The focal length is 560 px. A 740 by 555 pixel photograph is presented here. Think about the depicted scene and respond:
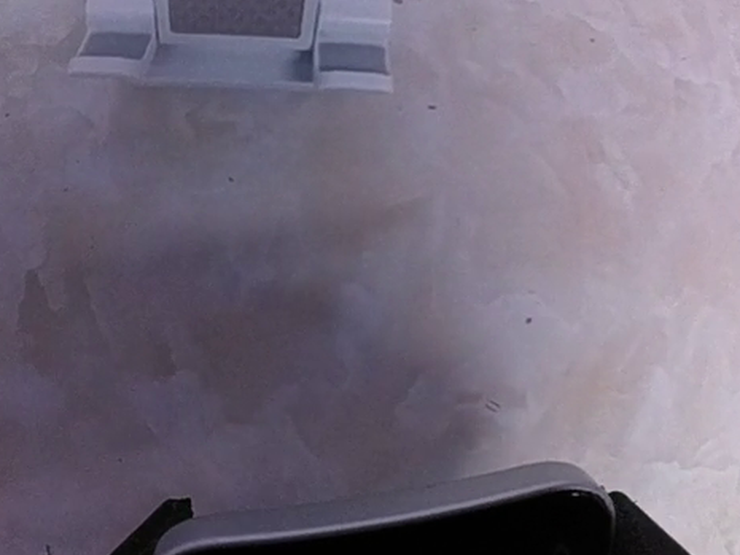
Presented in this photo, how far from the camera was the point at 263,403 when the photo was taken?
116mm

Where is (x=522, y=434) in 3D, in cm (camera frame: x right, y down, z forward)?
(3.6, 3.7, 12.6)

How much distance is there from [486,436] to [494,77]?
89 mm

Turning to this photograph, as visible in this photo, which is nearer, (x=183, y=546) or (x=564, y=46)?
(x=183, y=546)

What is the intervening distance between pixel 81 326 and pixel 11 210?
32 mm

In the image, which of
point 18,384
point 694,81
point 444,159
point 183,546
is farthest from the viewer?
point 694,81

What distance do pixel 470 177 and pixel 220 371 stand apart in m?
0.072

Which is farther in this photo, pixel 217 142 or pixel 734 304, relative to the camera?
pixel 734 304

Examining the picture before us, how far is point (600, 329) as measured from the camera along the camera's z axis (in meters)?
0.133

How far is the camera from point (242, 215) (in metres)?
0.120

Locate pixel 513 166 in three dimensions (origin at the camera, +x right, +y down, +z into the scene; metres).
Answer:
(0.035, -0.027, 0.134)

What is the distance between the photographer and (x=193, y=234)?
0.117 metres

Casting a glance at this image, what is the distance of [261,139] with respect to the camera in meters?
0.123

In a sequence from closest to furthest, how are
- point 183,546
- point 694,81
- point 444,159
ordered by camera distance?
point 183,546 < point 444,159 < point 694,81

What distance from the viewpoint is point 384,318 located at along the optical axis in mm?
123

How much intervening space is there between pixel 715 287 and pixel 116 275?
158mm

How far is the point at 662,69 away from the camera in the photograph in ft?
0.487

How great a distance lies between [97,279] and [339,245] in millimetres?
54

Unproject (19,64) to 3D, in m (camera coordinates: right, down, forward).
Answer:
(-0.087, -0.051, 0.113)

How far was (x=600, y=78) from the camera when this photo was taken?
0.469ft

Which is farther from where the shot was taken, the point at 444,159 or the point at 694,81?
the point at 694,81

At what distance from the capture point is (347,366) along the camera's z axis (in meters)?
0.121

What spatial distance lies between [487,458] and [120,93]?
0.120 meters
